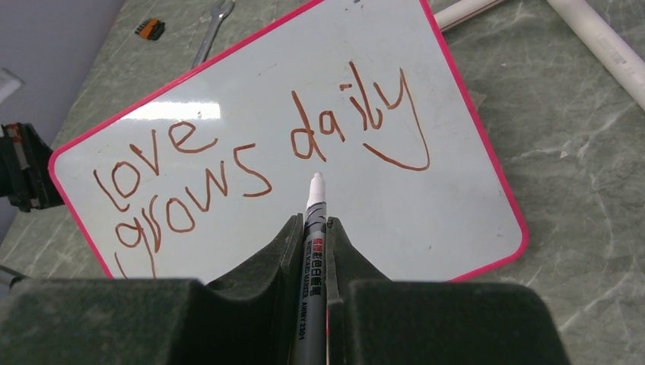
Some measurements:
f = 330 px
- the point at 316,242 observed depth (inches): 5
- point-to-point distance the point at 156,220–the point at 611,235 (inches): 18
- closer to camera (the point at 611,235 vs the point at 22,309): point at 22,309
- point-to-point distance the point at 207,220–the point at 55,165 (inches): 7
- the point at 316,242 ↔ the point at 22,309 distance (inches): 4
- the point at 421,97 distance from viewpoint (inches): 12
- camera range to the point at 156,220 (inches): 14
